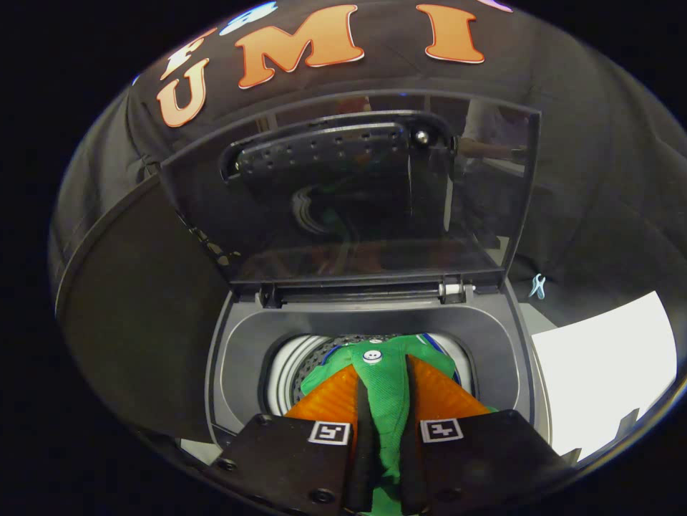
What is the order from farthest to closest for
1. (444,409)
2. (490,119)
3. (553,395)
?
1. (553,395)
2. (490,119)
3. (444,409)

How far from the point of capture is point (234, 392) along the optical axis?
22.6 centimetres

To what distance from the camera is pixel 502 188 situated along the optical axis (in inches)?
6.42

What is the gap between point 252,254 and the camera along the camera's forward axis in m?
0.26

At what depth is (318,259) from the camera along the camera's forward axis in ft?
0.85

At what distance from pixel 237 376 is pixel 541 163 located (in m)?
1.01

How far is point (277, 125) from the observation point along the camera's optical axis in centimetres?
15.5

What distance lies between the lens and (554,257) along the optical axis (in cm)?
73.7

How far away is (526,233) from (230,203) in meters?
1.01

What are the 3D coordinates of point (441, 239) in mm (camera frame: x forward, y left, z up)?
(220, -100, 22)

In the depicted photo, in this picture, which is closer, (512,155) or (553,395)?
(512,155)

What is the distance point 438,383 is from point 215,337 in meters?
0.28

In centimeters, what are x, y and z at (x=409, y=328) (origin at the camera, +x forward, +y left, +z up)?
(30.0, -9.0, -11.4)

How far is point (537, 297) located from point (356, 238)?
52.47 inches

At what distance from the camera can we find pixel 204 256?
31.1 centimetres

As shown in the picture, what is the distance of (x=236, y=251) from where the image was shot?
25.9 cm

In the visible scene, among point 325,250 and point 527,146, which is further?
point 325,250
